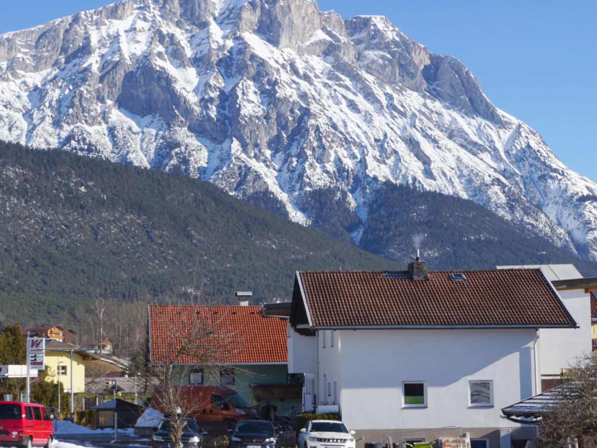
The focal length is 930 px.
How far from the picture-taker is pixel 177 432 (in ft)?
74.6

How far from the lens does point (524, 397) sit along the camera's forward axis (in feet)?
122

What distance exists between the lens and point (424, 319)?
1474 inches

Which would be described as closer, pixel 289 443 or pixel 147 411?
pixel 289 443

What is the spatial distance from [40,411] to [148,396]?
741 inches

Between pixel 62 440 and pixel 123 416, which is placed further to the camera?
pixel 123 416

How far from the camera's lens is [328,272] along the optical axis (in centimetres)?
4050

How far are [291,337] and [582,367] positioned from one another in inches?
1005

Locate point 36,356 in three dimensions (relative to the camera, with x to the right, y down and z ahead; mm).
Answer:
(-15460, 7828, 54662)

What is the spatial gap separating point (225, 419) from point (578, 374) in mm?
23046

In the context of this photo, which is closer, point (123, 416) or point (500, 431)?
point (500, 431)

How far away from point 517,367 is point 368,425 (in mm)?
6536

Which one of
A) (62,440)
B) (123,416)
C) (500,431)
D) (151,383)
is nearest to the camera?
(151,383)

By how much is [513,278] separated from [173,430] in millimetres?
23152

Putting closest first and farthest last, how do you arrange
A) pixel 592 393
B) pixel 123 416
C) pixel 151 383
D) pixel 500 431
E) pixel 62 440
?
pixel 592 393 → pixel 151 383 → pixel 500 431 → pixel 62 440 → pixel 123 416

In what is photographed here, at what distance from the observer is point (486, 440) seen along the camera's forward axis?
36.9 metres

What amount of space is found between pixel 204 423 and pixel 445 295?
11889mm

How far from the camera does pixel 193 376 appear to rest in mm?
52376

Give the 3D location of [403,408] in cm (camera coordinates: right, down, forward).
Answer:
(413, 729, 3671)

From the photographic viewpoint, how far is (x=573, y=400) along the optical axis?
20.6 m

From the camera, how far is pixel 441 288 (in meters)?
40.4

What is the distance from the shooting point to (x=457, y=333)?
37.7m

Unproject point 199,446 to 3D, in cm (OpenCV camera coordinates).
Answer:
(-362, 816, 3388)
